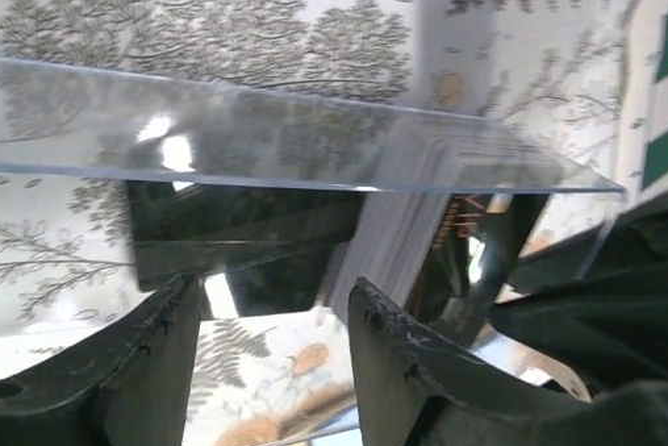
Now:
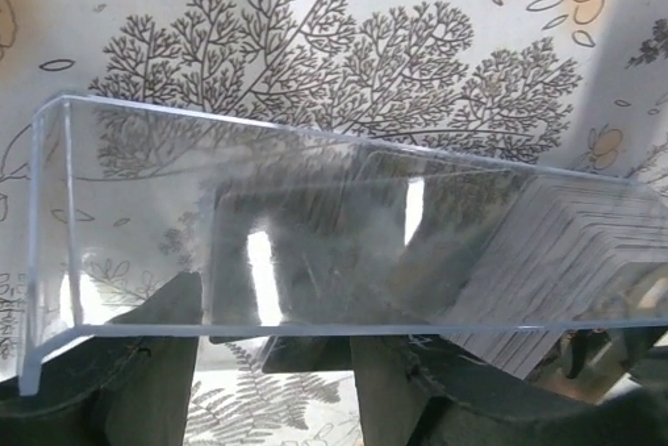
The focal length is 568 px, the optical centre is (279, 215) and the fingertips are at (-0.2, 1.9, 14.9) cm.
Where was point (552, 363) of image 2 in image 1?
[441, 282]
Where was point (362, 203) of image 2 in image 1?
[245, 145]
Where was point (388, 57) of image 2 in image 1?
[237, 19]
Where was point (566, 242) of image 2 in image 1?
[440, 177]
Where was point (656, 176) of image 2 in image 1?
[504, 115]
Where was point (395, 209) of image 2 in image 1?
[276, 148]
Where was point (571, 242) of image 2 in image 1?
[445, 177]
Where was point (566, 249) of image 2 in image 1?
[442, 183]
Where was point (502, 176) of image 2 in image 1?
[365, 117]
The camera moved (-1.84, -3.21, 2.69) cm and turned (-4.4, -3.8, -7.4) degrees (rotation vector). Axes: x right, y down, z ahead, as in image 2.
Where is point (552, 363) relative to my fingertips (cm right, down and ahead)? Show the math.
Same point in image 1: (441, 282)
Lens distortion: small
Without the rotation = (441, 282) rotated by (4.4, 3.8, 7.4) degrees = (474, 262)
Shift in y = 262 - 363 = -101 px
Pixels from centre = 262 - 215 = 47 px
Depth = (focal length * move down - pixels from centre * move ahead) / shift = (568 * (-3.21) - 47 * 2.69) / (-101) = (-1823.28 - 126.43) / (-101) = -1949.71 / (-101) = 19.3 cm
Right of the camera = (x - centre x) * depth / focal length = (552 - 279) * 19.3 / 568 = 9.3 cm
Down from the camera = (y - centre y) * depth / focal length = (363 - 215) * 19.3 / 568 = 5.0 cm
Offset = (right, down, depth) - fingertips = (9.3, 5.0, 19.3) - (-0.2, 1.9, 14.9) = (9.5, 3.1, 4.4) cm
Between the fingers? no
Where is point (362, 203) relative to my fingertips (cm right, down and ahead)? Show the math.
Same point in image 1: (245, 145)
Lens distortion: small
Without the rotation = (245, 145) rotated by (4.4, 3.8, 7.4) degrees = (295, 99)
Shift in y = 99 - 203 = -104 px
Pixels from centre = 99 - 215 = -116 px
Depth = (focal length * move down - pixels from centre * move ahead) / shift = (568 * (-3.21) - (-116) * 2.69) / (-104) = (-1823.28 - (-312.04)) / (-104) = -1511.24 / (-104) = 14.5 cm
Right of the camera = (x - centre x) * depth / focal length = (362 - 279) * 14.5 / 568 = 2.1 cm
Down from the camera = (y - centre y) * depth / focal length = (203 - 215) * 14.5 / 568 = -0.3 cm
Offset = (right, down, depth) - fingertips = (2.1, -0.3, 14.5) - (-0.2, 1.9, 14.9) = (2.3, -2.2, -0.4) cm
Between the fingers? maybe
